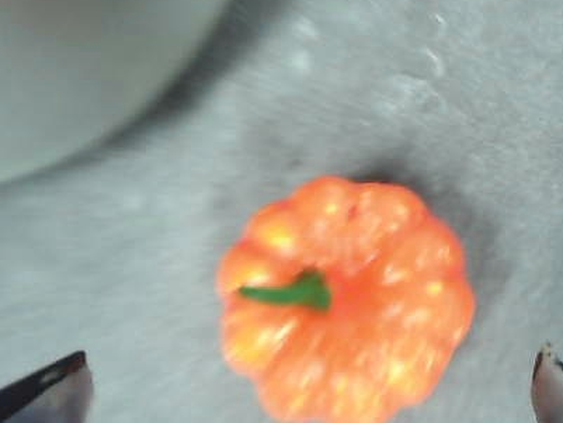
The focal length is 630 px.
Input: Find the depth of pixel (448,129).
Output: ~10 in.
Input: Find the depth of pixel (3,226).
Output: ~11 in.
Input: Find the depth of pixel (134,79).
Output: ~9 in.
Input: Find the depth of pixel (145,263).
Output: ~10 in.
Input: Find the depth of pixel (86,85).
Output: ~8 in.
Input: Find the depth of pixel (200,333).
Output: ~10 in.
